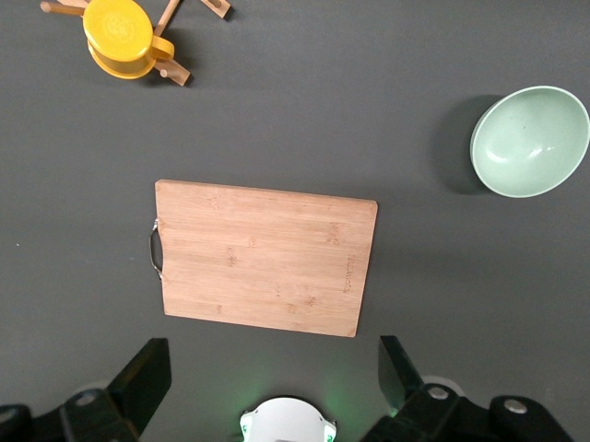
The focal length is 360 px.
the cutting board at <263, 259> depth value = 56.5 cm.
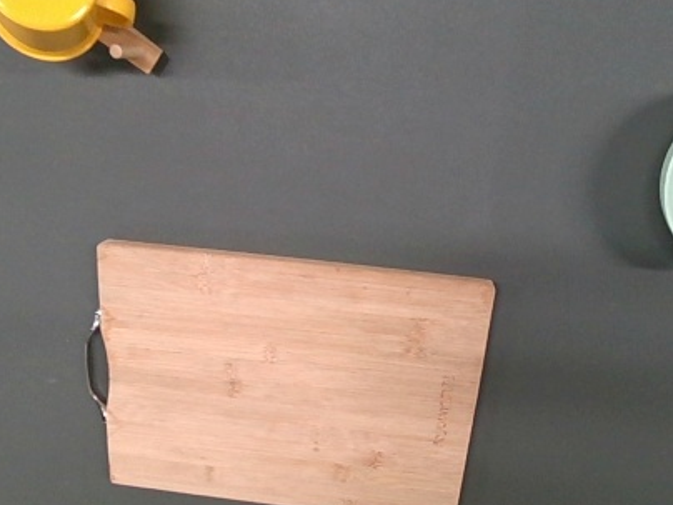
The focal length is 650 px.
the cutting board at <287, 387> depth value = 56.3 cm.
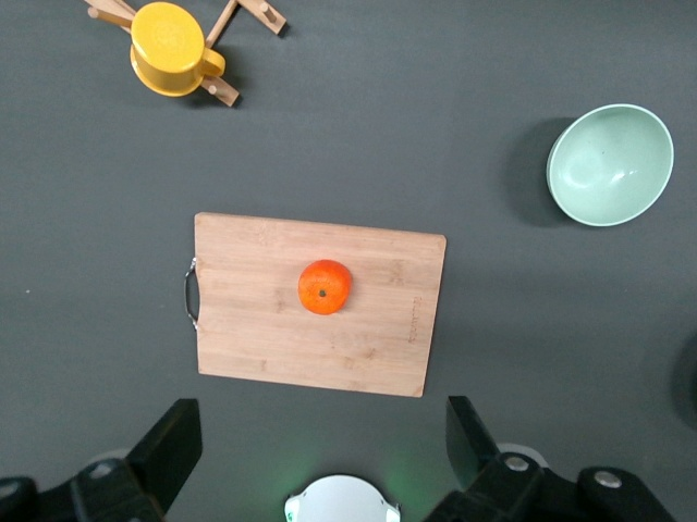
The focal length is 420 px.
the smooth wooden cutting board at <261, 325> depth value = 59.6 cm.
